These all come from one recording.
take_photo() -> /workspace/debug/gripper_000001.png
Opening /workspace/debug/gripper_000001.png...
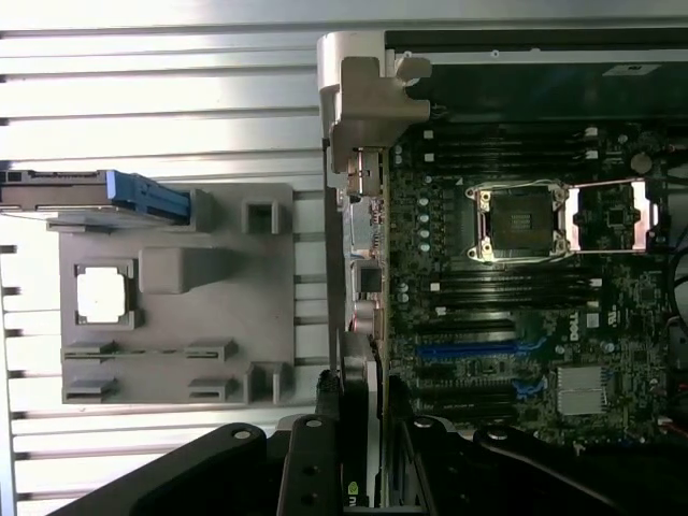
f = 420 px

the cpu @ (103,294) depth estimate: 0.38 metres
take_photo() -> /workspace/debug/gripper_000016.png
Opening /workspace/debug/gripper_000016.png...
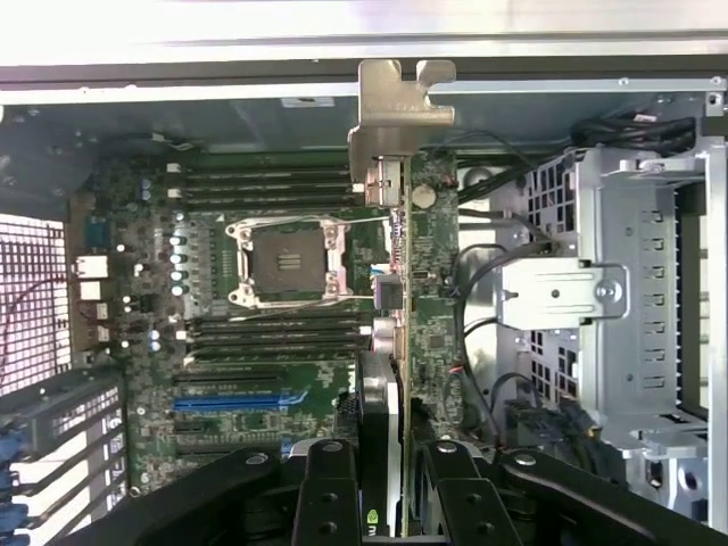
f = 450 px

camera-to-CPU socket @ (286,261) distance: 0.37 metres
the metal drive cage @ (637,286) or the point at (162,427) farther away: the point at (162,427)
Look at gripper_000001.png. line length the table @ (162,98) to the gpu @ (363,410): 0.38 metres
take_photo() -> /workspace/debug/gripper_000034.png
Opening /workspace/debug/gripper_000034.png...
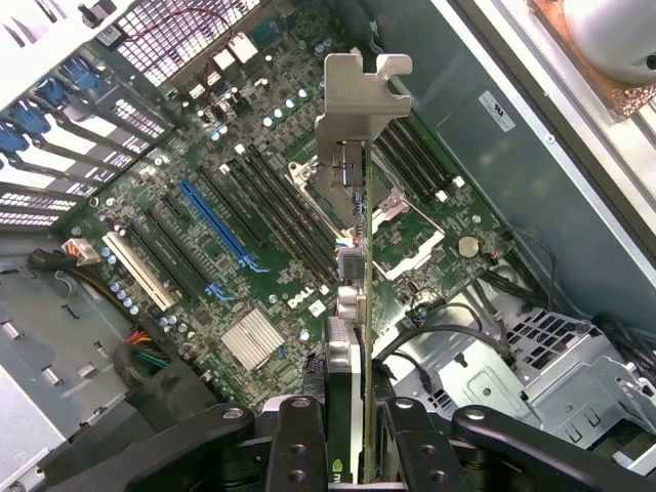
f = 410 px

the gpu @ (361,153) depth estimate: 0.14 metres
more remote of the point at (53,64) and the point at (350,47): the point at (350,47)
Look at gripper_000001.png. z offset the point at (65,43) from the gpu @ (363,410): 0.26 metres
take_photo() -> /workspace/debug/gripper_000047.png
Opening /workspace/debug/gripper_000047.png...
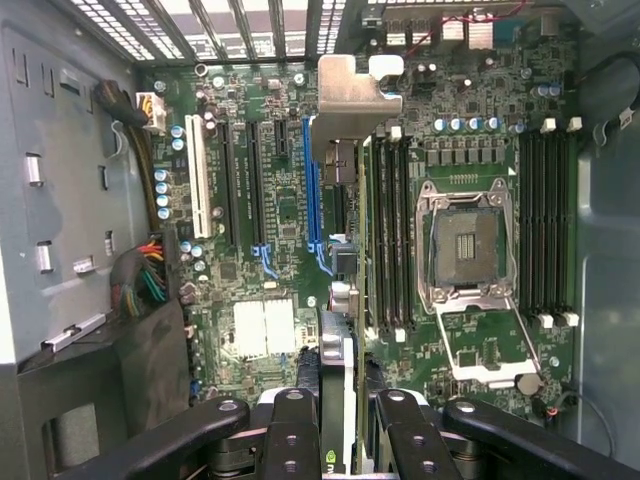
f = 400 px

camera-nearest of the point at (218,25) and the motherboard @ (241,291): the point at (218,25)
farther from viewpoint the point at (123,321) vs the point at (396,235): the point at (396,235)
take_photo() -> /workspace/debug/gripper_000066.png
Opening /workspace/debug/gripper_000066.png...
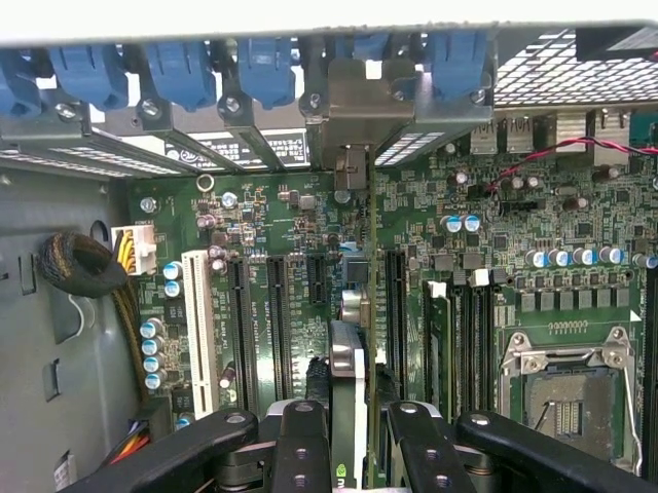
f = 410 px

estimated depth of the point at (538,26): 0.06 metres
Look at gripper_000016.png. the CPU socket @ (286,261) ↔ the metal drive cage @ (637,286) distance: 0.26 metres
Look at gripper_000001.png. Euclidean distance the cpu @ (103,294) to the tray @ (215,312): 0.10 metres
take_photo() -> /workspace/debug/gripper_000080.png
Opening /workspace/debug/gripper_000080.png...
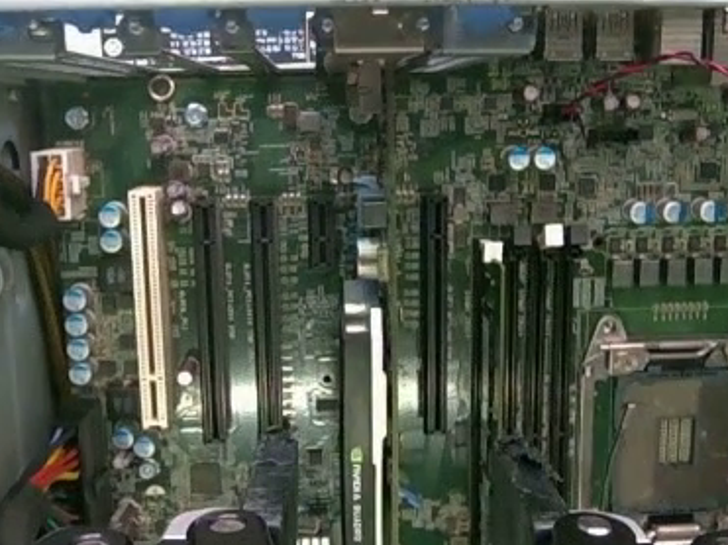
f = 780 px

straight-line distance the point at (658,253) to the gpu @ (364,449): 0.14 metres
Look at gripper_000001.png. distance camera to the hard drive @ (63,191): 0.25 metres
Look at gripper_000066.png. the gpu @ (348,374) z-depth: 0.13 metres
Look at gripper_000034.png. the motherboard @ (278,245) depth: 0.37 metres
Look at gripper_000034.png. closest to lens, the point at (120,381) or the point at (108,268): the point at (120,381)
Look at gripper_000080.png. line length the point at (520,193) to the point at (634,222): 0.04 metres
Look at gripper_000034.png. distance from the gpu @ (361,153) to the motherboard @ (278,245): 0.24 metres
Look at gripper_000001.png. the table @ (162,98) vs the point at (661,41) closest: the point at (661,41)
